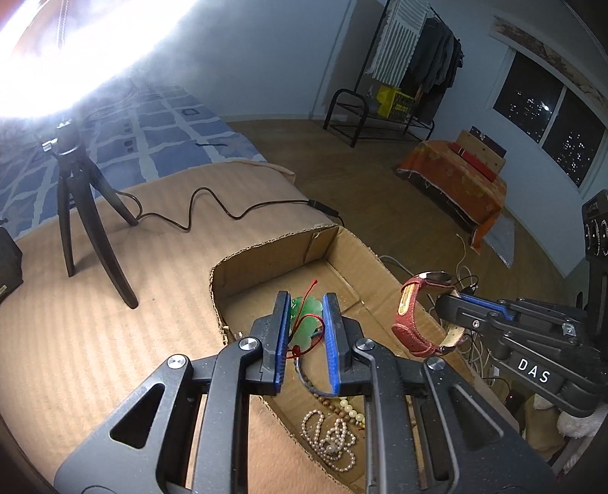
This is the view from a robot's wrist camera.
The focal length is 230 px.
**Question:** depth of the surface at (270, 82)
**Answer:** about 1.39 m

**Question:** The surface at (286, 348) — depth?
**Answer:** about 0.08 m

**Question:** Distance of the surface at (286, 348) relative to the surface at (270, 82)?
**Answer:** about 1.77 m

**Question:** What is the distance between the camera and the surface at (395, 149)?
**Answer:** about 1.86 m

